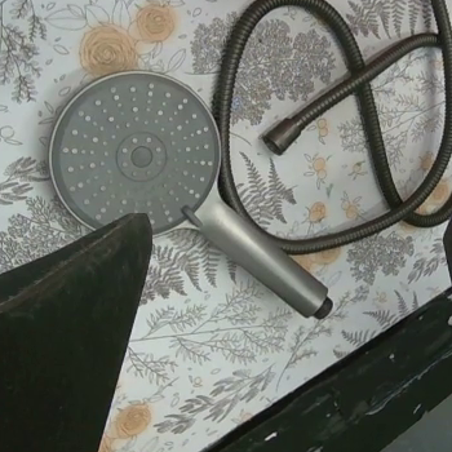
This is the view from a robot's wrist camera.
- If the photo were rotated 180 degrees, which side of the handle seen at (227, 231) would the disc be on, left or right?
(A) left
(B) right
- (B)
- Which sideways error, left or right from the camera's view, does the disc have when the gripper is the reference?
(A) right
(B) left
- (B)
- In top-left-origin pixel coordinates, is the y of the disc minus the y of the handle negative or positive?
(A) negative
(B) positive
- (A)
